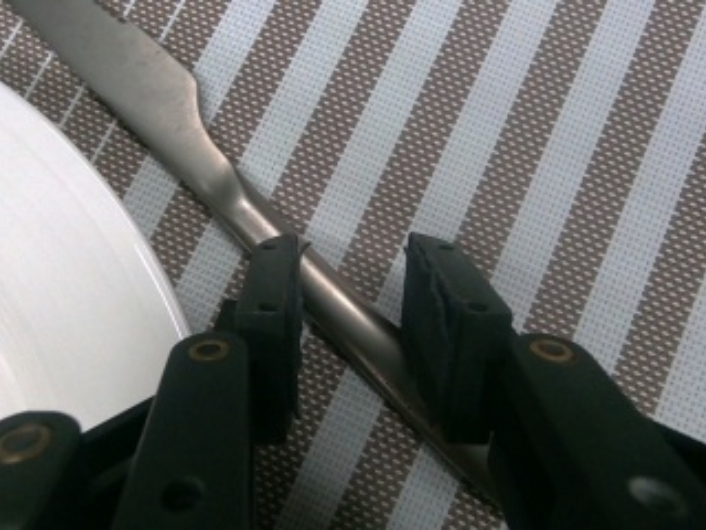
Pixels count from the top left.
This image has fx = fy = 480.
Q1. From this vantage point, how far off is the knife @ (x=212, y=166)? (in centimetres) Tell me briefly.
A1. 11.5 cm.

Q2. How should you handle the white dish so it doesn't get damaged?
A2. I should move it gently and avoid knocking it with my gripper, since it could chip or crack if it's ceramic.

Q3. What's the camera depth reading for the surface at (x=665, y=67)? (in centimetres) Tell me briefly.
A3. 12.5 cm, roughly.

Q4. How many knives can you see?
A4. I can see one knife.

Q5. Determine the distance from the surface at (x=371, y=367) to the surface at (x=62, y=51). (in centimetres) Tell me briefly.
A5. Somewhere around 11.3 cm.

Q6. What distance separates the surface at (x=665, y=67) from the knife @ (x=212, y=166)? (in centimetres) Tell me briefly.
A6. Straight line: 11.5 cm.

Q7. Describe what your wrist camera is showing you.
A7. My dark gripper jaws are positioned on either side of a metal knife's handle. The knife lies diagonally on a woven surface with brown and pale stripes, and part of a round white dish shows at the left.

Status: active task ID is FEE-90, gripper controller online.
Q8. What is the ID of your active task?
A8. My active task ID is FEE-90.

